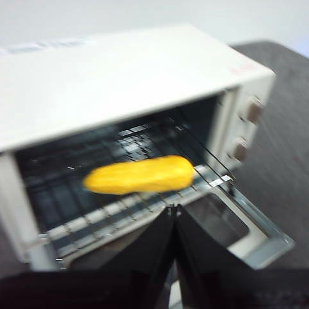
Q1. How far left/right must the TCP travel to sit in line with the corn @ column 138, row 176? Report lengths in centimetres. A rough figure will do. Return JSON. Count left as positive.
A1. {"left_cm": 4}

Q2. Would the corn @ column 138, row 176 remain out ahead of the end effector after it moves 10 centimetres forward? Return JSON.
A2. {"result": true}

